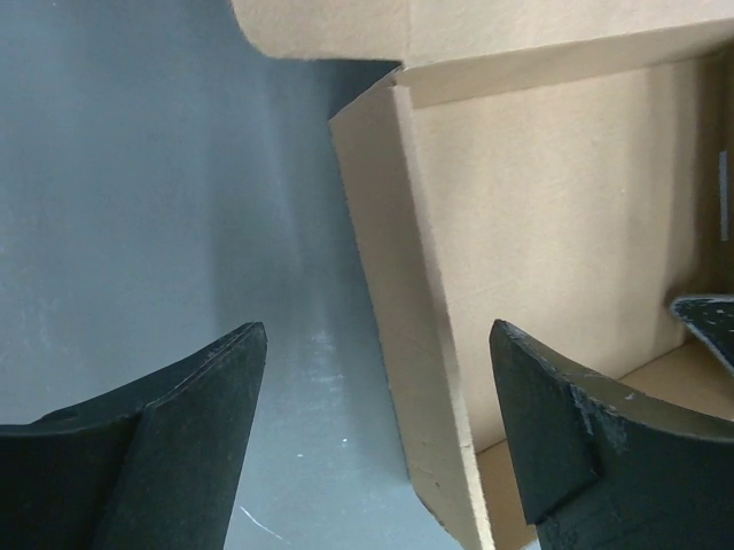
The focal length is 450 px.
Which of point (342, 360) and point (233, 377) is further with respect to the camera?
point (342, 360)

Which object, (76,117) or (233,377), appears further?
(76,117)

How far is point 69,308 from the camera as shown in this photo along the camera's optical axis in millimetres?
155

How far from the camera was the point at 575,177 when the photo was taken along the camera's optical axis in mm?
237

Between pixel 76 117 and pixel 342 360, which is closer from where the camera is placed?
pixel 76 117

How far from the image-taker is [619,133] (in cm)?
24.5

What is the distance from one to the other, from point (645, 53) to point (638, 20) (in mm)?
55

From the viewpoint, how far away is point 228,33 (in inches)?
6.40

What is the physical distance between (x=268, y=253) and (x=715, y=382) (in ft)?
0.883

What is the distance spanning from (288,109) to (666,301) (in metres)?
0.260

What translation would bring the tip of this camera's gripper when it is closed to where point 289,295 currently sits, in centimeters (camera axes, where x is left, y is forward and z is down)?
(3.5, 3.7, -1.1)

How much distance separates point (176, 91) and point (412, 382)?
13.9 cm

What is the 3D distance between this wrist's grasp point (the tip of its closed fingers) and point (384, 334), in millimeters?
47

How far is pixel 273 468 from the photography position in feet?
0.639

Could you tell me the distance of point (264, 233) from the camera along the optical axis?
0.585 ft

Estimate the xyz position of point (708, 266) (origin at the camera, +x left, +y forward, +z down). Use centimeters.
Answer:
(-22.3, 29.4, -0.6)

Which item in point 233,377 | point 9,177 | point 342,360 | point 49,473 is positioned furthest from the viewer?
point 342,360

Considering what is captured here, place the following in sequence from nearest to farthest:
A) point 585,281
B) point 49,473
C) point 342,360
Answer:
1. point 49,473
2. point 342,360
3. point 585,281

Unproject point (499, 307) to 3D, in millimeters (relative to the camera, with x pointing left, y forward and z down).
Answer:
(-65, 231, 16)

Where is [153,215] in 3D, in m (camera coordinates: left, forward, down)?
(0.080, 0.162, -0.022)

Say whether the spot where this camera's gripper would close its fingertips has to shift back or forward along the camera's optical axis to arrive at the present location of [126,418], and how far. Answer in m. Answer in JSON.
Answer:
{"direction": "back", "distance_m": 0.078}

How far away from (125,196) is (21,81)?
0.045m

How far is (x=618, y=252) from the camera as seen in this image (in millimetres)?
259

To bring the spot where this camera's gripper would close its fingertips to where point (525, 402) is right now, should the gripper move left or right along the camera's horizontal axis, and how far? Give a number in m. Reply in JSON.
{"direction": "right", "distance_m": 0.038}

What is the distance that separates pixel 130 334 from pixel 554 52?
185 mm

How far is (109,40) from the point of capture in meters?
0.149

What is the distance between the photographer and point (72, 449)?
0.189 ft
